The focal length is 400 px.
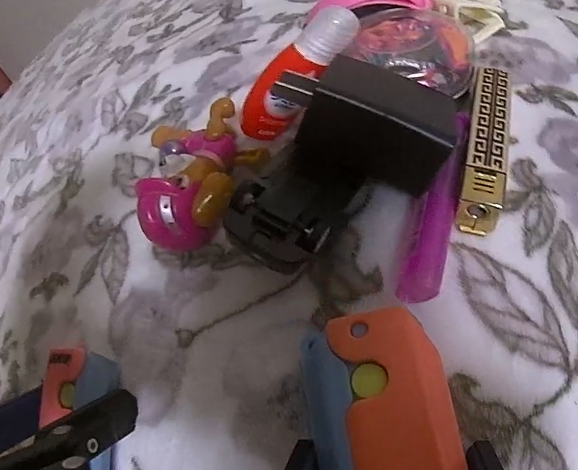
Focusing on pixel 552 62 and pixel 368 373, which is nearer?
pixel 368 373

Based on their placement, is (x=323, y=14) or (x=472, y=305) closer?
(x=472, y=305)

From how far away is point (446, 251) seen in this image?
12.3cm

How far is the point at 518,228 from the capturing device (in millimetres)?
131

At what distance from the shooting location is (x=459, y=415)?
106 millimetres

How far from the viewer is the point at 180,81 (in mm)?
266

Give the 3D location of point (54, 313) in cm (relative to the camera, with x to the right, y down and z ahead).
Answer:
(-13.4, 3.2, 19.8)

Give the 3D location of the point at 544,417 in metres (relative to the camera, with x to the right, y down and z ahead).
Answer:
(0.078, 0.054, 0.096)

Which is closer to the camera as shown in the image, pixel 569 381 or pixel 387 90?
pixel 569 381

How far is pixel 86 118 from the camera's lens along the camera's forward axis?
0.30 meters

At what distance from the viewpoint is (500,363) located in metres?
0.11

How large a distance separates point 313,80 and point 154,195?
0.238 ft

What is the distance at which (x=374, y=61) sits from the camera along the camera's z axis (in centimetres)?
16.8

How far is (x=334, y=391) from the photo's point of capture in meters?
0.10

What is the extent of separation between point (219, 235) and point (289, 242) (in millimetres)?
57

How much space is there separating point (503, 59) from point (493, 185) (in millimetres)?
108

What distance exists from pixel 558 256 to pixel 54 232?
27.6cm

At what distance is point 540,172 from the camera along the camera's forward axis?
140 millimetres

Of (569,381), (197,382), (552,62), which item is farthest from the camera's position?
(552,62)

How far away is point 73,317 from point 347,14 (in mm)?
187

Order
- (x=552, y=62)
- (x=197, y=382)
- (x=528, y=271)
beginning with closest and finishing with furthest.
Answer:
(x=528, y=271)
(x=197, y=382)
(x=552, y=62)

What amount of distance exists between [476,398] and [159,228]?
5.14 inches

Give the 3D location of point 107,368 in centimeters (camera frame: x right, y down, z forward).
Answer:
(-8.0, 5.0, 15.3)
